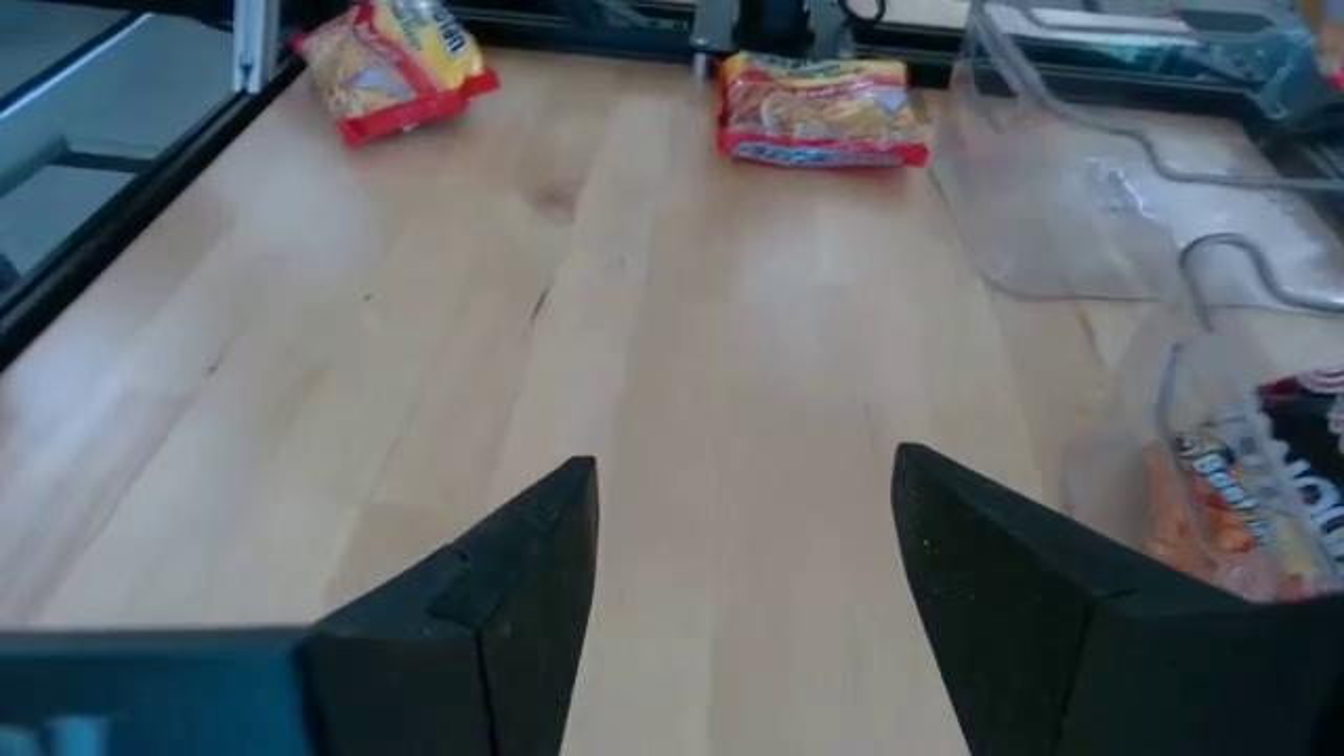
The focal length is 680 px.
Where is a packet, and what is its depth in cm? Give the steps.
Pixel: (813, 114)
Edge pixels: (721, 106), (916, 118)
Apparent size = √((916 - 721)² + (118 - 106)²) = 195 px
Real size ≈ 12.7 cm
Depth = focal length × real size / apparent size = 680 × 12.7 / 195 = 44.3 cm
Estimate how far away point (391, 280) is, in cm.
35.6
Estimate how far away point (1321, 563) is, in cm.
19.9
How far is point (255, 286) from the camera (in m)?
0.347
